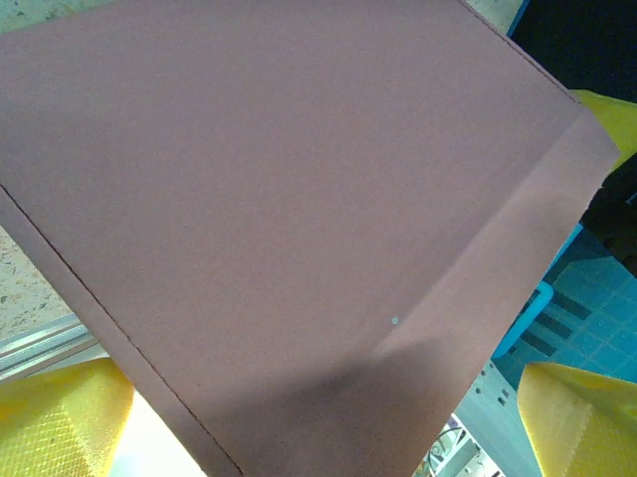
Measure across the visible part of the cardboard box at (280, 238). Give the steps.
Actual span: about 16.6 cm
Opposite edges: (15, 238), (563, 238)
Span in pixels = 563 - 15 = 548 px
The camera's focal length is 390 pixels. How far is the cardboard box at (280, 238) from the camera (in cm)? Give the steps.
Depth = focal length * actual span / span in pixels = 390 * 16.6 / 548 = 11.8 cm
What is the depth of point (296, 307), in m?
0.099
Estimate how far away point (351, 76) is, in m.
0.136
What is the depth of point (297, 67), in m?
0.130
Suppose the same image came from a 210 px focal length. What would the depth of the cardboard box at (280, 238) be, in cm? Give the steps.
Depth = focal length * actual span / span in pixels = 210 * 16.6 / 548 = 6.4 cm
